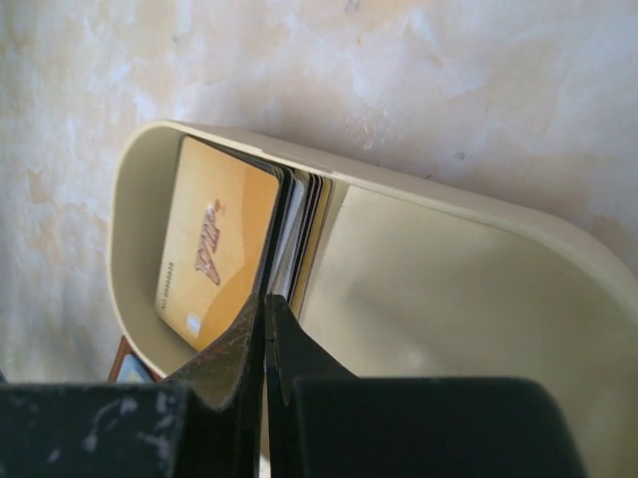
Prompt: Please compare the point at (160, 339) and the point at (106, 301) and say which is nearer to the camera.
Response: The point at (160, 339)

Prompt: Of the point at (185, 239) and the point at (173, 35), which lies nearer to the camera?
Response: The point at (185, 239)

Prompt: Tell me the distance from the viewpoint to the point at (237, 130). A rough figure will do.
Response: 17cm

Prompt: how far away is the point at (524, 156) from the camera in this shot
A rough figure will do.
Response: 13cm

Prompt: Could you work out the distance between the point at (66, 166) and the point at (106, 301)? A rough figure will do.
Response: 10cm

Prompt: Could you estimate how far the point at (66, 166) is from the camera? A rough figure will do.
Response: 29cm

